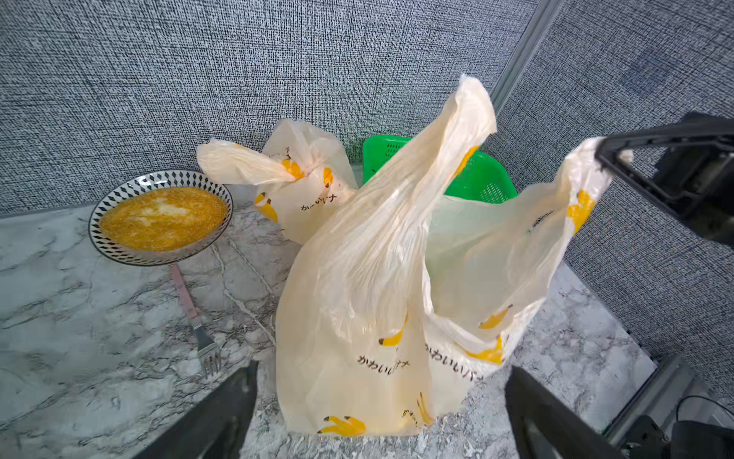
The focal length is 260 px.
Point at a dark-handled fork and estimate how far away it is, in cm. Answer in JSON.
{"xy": [210, 354], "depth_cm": 36.9}
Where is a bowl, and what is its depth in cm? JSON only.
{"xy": [161, 179], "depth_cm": 49.8}
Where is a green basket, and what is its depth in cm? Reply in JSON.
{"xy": [483, 182], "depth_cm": 68.7}
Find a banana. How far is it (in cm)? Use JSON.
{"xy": [353, 427], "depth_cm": 24.9}
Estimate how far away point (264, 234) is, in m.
0.496
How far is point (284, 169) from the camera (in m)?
0.327
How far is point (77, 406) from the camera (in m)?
0.310
